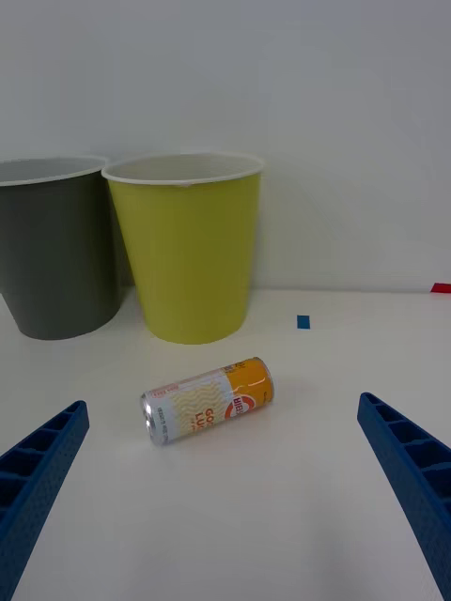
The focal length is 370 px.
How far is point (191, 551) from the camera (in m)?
0.283
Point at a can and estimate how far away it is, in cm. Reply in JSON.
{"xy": [171, 411], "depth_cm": 35.3}
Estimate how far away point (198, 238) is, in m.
0.432
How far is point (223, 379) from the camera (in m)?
0.379
